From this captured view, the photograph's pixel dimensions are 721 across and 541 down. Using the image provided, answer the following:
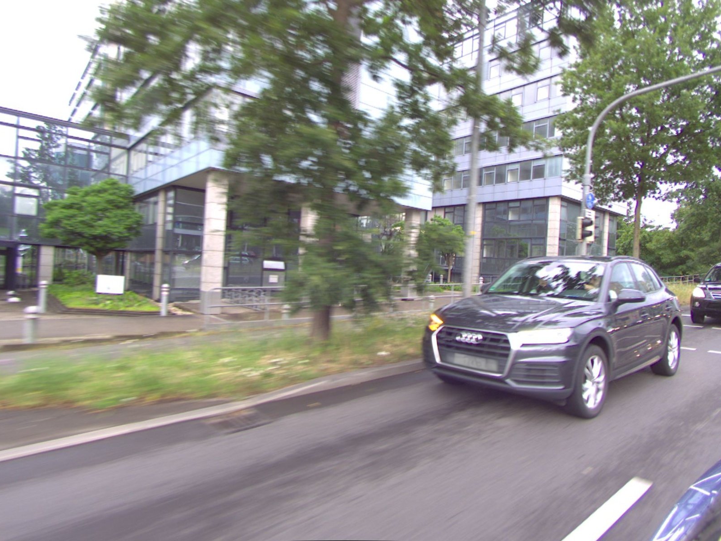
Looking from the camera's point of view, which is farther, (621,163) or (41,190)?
(41,190)

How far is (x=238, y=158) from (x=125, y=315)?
1463 cm

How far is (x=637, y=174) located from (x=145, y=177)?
24859mm

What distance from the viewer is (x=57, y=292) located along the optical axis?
21653 millimetres

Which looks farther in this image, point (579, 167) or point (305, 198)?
point (579, 167)

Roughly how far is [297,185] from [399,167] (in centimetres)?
165

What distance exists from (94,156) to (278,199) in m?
27.9

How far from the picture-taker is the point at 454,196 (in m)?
46.2

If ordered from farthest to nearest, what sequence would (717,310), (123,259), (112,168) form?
(123,259) → (112,168) → (717,310)

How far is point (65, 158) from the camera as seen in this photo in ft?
90.9

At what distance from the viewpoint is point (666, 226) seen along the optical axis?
5797 cm

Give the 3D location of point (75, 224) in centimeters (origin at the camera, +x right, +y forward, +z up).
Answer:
(-1371, 2100, 214)

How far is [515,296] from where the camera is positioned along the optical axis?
17.7 feet

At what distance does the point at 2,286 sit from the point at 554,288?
3216 cm

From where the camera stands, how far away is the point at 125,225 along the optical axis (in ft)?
71.5

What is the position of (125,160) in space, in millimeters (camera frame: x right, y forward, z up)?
(-16061, 30001, 7242)

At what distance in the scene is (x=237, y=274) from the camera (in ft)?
85.4

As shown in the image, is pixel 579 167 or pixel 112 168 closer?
pixel 579 167

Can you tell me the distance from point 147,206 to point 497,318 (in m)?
27.5

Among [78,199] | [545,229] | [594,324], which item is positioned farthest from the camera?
[545,229]

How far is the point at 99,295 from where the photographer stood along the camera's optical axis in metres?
19.3

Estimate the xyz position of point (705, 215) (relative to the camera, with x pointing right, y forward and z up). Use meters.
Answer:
(21.42, 28.52, 3.31)

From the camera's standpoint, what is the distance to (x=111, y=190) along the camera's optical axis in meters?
21.8
